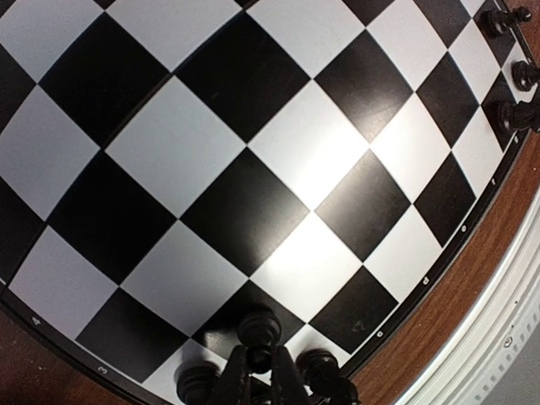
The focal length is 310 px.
Input: How far is it, along the gripper's heading, from the fingertips to the black pawn @ (523, 115) (cm)?
Output: Still 5.2cm.
Input: Left or right: where is the black pawn @ (523, 115) relative to the jaws?
Output: Easy: right.
Input: I'm the arm. In my wrist camera, how far is the black pawn @ (523, 115) above or below where I'm pointing (cm)?
Output: You need 7.8cm up.
